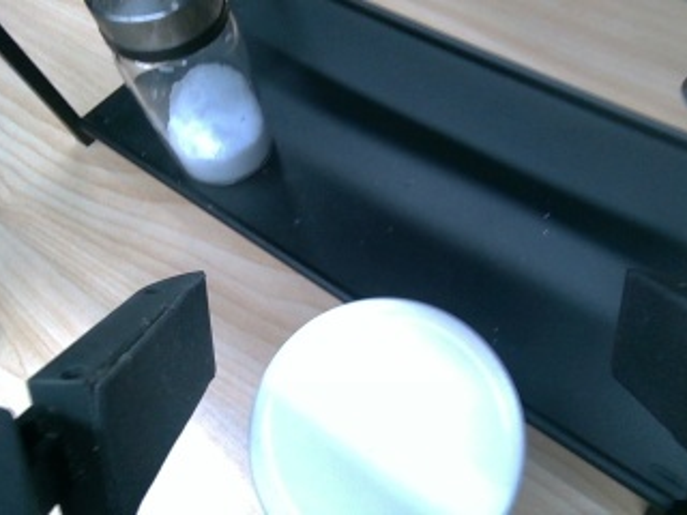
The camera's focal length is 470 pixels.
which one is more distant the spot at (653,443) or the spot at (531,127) the spot at (531,127)
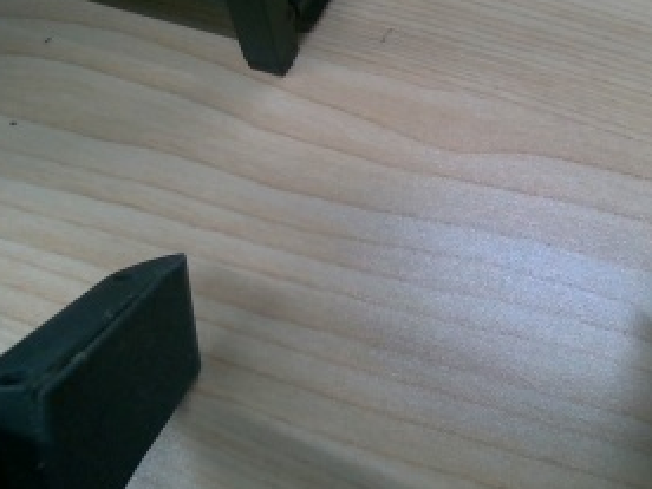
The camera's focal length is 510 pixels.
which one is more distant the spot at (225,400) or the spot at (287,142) the spot at (287,142)
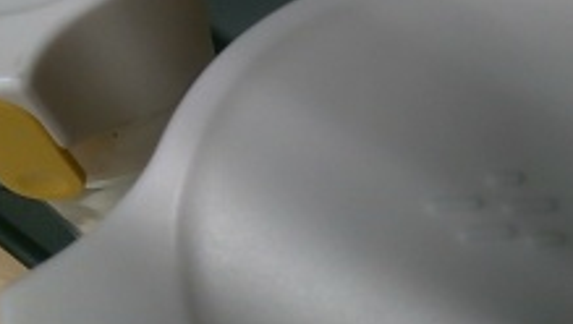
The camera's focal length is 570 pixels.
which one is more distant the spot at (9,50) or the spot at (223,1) the spot at (223,1)
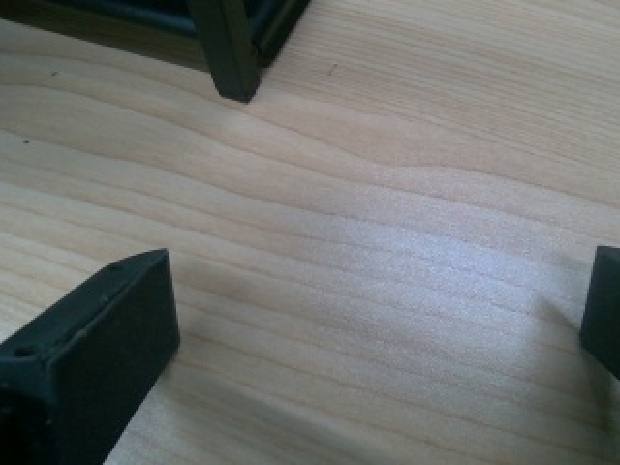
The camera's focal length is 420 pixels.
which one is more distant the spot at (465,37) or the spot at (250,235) the spot at (465,37)
